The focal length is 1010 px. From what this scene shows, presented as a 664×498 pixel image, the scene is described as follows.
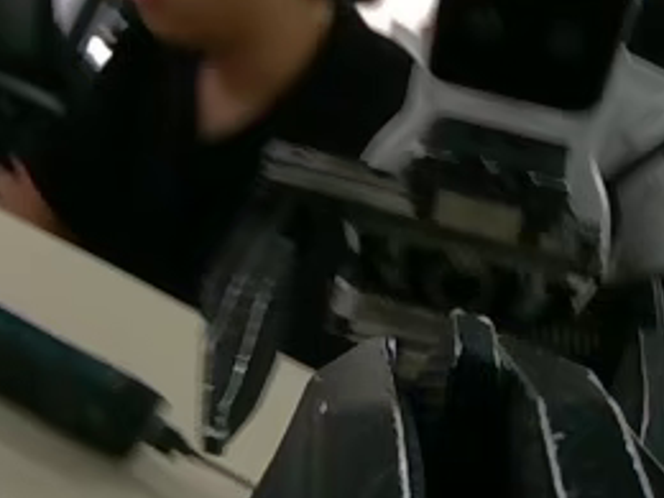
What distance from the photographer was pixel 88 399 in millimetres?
491

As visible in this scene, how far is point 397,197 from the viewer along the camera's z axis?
222mm

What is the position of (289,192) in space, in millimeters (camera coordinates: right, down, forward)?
(-9, -12, 227)

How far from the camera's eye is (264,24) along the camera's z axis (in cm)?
86.8

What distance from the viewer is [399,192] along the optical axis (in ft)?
0.73

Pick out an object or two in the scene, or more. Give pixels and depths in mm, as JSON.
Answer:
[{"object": "person", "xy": [233, 8], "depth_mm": 856}]

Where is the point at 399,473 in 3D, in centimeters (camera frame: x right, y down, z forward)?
(0.5, 1.5, 6.6)

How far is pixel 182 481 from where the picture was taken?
0.51m

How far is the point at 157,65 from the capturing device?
3.012 feet

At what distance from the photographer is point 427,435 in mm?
78

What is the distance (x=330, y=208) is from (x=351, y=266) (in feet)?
0.04

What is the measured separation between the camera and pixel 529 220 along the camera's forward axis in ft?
0.70
